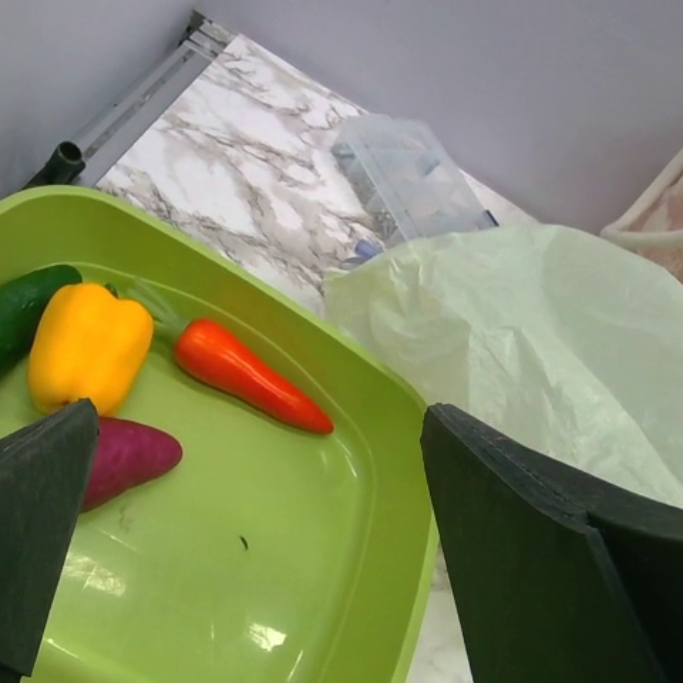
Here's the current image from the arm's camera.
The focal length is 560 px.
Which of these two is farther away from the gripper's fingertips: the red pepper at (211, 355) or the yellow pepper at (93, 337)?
The red pepper.
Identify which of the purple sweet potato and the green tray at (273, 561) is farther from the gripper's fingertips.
The green tray.
